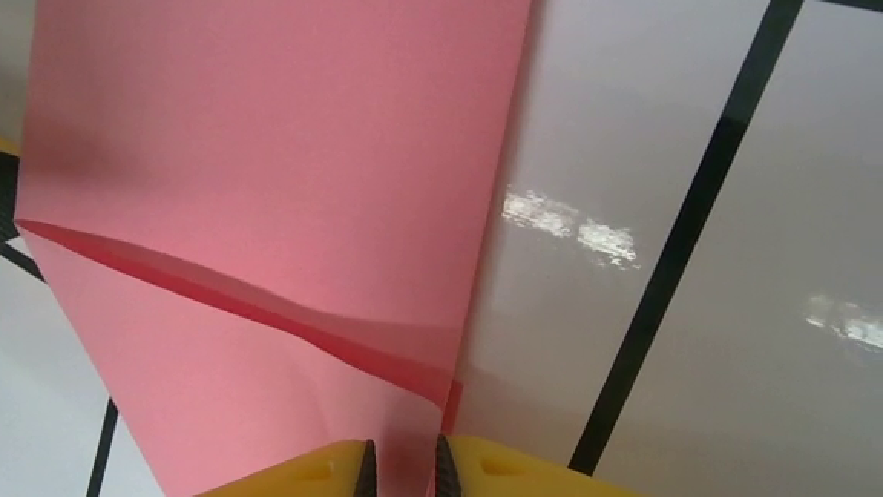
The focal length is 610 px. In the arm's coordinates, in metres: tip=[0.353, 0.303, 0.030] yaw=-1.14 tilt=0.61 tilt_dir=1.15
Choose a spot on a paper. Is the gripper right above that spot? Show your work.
Paper: at (276, 55)
Going straight down, the gripper lands at: (440, 440)
Offset right in the image ≈ -0.031 m
Offset up in the image ≈ 0.071 m
Image right, in the arm's axes = (cos(yaw), sin(yaw)) = (cos(-1.14), sin(-1.14)) = (0.418, -0.909)
Image up, in the arm's axes = (-sin(yaw), cos(yaw)) = (0.909, 0.418)
Move = offset right × image right + offset up × image up = -0.031 × (0.418, -0.909) + 0.071 × (0.909, 0.418) = (0.052, 0.058) m
Target = tip + move = (0.353, 0.303) + (0.052, 0.058) = (0.405, 0.361) m
Distance to move = √(0.052² + 0.058²) = 0.078 m
Lined up (within 0.02 m)? 0.078 ≥ 0.02, so no
